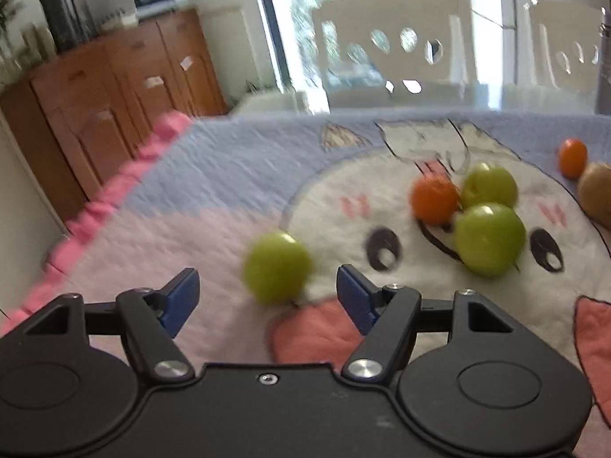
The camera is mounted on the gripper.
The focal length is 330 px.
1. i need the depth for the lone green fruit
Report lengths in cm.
20.3 centimetres.
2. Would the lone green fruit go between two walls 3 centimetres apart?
No.
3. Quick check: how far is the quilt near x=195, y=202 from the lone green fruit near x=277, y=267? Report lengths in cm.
15.0 centimetres.
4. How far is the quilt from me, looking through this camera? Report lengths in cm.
32.6 centimetres.
